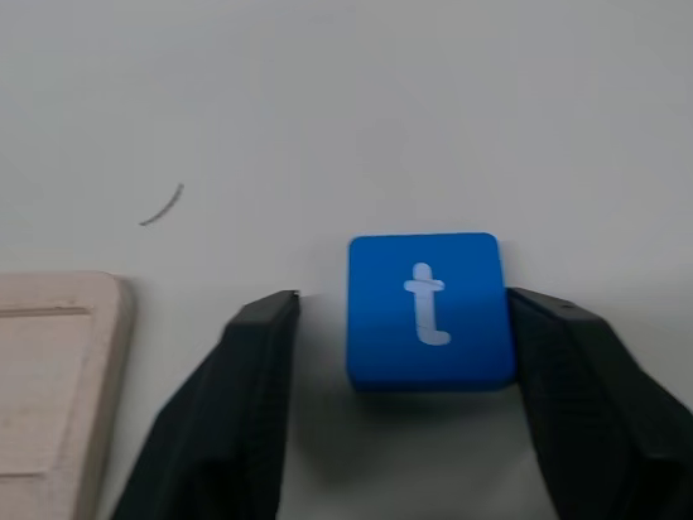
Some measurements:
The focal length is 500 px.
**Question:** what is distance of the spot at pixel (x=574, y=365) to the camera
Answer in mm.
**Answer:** 71

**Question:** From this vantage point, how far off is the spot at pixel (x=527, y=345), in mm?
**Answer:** 89

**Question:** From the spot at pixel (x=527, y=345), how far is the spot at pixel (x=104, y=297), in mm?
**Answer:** 83

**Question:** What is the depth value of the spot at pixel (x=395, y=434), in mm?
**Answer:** 94

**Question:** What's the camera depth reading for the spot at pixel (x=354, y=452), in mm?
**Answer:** 92

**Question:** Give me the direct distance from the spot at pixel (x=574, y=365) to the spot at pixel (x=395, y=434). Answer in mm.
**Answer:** 37

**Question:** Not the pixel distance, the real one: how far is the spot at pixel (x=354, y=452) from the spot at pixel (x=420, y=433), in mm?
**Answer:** 13

